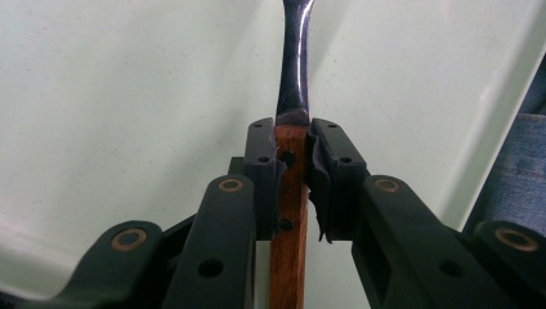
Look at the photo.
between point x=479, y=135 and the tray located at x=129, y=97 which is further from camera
Point x=479, y=135 is further away.
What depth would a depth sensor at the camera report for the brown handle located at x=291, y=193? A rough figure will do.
Somewhere near 10 centimetres.
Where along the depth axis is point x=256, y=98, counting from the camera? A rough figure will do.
It's about 13 centimetres away.
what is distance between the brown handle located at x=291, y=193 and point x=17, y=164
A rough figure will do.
Straight line: 10 centimetres.
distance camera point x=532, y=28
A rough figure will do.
17 centimetres from the camera.
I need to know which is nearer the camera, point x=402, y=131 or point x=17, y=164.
The nearer one is point x=17, y=164.
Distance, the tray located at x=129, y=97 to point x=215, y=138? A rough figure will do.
Around 4 centimetres.
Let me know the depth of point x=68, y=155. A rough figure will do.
It's 11 centimetres away.
